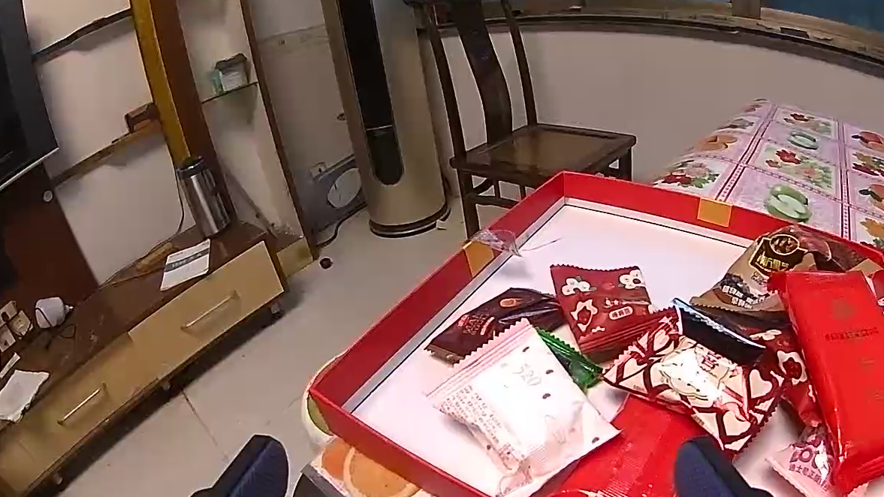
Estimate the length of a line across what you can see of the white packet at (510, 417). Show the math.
True span ~ 4.4 cm
Endpoints: (478, 440), (569, 376)
Span in pixels = sqrt((569 - 478)**2 + (440 - 376)**2) = 111 px
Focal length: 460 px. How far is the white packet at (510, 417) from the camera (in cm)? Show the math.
Distance from the camera = focal length * true span / span in pixels = 460 * 4.4 / 111 = 18.2 cm
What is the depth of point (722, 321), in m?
0.175
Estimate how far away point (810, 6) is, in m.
0.940
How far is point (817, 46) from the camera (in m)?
0.927
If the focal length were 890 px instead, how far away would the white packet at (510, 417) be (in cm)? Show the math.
Distance from the camera = focal length * true span / span in pixels = 890 * 4.4 / 111 = 35.3 cm
